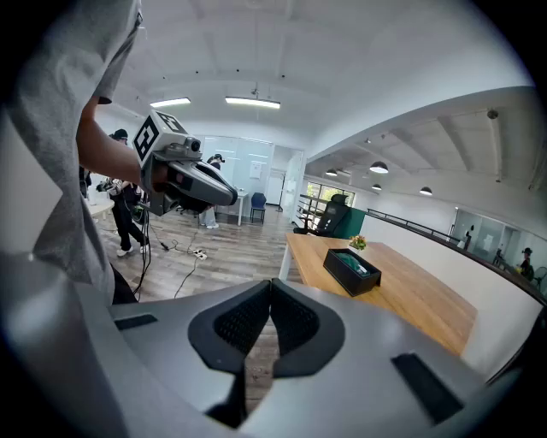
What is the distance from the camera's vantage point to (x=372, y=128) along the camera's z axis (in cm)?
132.9

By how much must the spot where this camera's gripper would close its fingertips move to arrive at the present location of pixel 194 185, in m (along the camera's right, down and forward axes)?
(-0.097, -0.094, 0.043)

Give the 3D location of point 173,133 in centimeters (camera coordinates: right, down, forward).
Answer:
(-15.4, -12.6, 14.5)

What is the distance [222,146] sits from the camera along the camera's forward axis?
3.607 metres

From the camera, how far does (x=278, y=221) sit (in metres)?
4.269

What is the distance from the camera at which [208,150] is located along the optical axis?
357.0cm

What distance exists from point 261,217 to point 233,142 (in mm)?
2553

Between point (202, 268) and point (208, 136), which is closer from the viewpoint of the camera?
point (202, 268)

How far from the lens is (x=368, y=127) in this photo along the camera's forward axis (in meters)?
1.366

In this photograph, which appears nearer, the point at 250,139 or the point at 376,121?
the point at 376,121

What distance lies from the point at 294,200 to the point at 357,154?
3.935 meters

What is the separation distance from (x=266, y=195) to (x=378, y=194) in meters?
7.142

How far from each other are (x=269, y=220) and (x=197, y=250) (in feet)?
8.758

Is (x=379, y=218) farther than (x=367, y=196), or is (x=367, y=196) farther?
(x=367, y=196)

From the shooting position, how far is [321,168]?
19.890 feet

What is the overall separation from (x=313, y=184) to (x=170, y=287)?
248.65 inches

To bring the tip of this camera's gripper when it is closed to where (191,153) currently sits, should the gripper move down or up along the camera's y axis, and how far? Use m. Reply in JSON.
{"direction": "up", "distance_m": 0.160}

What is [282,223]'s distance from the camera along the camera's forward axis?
13.469ft

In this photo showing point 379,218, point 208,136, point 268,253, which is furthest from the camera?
point 208,136

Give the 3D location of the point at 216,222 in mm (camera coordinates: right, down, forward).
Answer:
(-1471, 158, 3122)

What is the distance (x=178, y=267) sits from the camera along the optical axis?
1324 millimetres

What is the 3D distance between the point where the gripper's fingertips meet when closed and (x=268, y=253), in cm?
208.6

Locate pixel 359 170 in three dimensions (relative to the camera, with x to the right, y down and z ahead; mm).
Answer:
(4540, -2454, 5924)

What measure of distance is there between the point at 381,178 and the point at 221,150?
319.85 inches

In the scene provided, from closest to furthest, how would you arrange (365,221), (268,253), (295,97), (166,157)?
(166,157) → (365,221) → (268,253) → (295,97)

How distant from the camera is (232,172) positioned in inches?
149.15

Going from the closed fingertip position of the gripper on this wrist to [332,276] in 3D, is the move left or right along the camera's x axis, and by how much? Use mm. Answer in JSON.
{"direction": "right", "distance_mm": 255}
